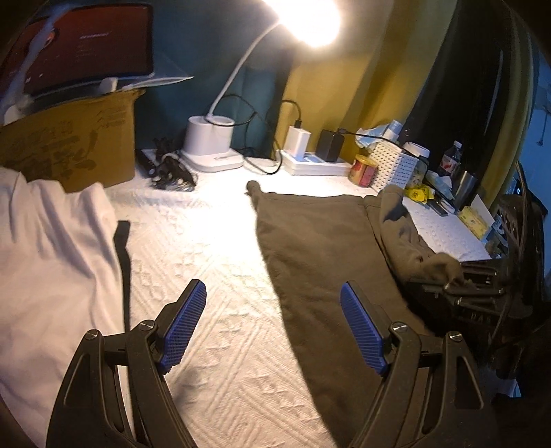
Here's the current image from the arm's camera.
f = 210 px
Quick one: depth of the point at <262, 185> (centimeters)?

33.3 cm.

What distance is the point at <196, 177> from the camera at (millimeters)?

298 mm.

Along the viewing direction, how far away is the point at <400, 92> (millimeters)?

349 mm.

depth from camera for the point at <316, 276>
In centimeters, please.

19.2 cm.

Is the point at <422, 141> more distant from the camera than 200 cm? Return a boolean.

False

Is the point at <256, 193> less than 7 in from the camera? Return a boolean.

False

